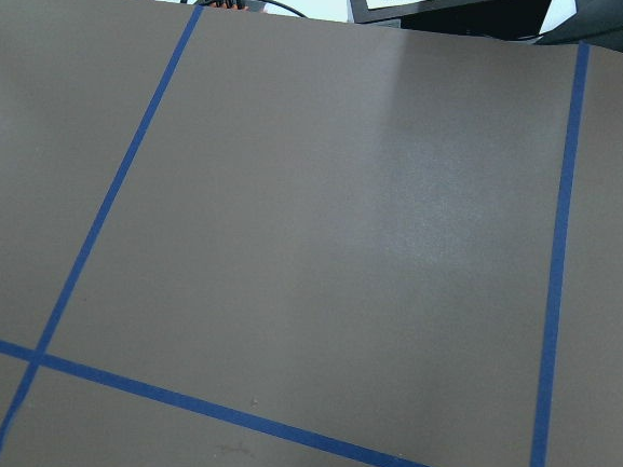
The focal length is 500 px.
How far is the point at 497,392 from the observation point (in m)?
0.367

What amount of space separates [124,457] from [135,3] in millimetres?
474

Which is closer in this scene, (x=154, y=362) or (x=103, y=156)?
(x=154, y=362)

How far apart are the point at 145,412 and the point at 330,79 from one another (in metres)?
0.345

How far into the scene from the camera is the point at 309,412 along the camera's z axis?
1.233 ft

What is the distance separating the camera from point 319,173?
45.5 cm

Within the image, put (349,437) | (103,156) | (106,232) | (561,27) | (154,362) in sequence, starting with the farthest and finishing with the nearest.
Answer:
(561,27) > (103,156) > (106,232) > (154,362) > (349,437)

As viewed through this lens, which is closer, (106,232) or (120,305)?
(120,305)

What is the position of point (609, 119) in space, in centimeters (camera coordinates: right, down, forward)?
(26.5, -10.2, 44.2)

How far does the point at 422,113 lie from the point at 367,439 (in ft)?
0.949

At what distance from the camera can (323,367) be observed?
1.272 feet

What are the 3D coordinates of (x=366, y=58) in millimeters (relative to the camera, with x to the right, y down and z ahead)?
(55, -175, 498)

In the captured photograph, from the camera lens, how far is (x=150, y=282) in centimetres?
43.3

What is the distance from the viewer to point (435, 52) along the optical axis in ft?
1.612

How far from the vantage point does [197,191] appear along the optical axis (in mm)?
462

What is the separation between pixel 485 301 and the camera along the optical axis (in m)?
0.393

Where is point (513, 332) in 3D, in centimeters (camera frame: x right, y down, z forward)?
(15.5, 7.6, 38.2)

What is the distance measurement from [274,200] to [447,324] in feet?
0.599

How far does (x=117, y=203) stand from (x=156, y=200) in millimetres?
38

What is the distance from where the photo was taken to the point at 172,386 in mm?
395

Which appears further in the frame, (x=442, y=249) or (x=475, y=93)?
(x=475, y=93)

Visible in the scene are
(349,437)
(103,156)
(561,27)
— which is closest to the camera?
(349,437)

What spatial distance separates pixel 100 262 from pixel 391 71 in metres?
0.327
